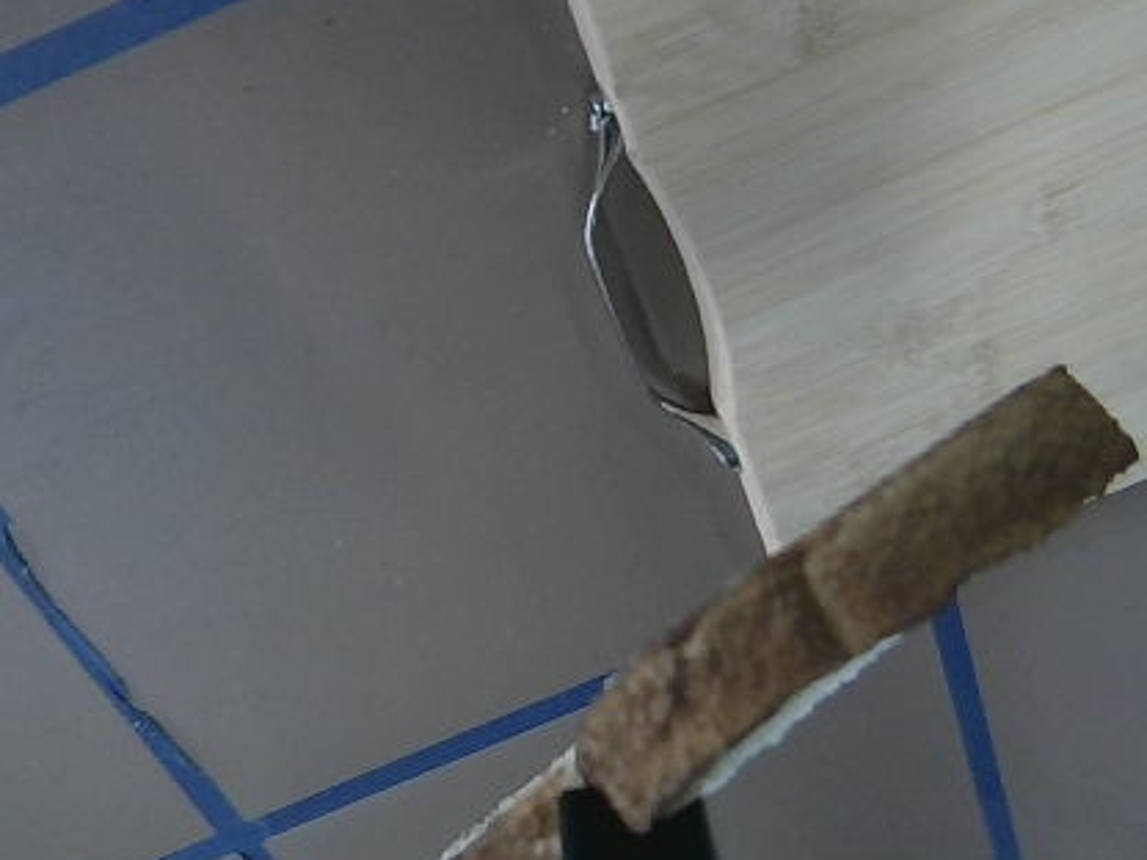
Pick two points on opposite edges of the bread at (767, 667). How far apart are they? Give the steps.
True size ≈ 1.6 cm
Endpoints: (716, 602), (803, 713)
Size in pixels = √((803 − 716)² + (713 − 602)²) = 141 px
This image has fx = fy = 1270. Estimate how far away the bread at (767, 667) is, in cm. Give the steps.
Distance = focal length × true size ÷ size in pixels = 1270 × 1.6 ÷ 141 = 14.4 cm
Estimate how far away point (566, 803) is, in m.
0.153
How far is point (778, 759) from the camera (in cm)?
43.6
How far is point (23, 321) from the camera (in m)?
0.308
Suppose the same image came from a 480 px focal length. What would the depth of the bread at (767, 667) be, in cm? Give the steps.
Distance = focal length × true size ÷ size in pixels = 480 × 1.6 ÷ 141 = 5.4 cm
